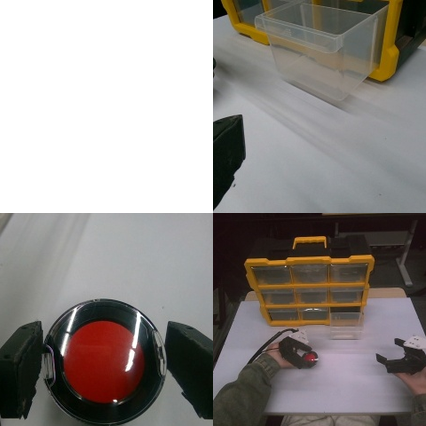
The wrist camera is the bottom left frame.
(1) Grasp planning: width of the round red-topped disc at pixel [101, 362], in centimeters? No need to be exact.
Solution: about 3 cm
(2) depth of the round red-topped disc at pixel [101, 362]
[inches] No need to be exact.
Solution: about 3 in
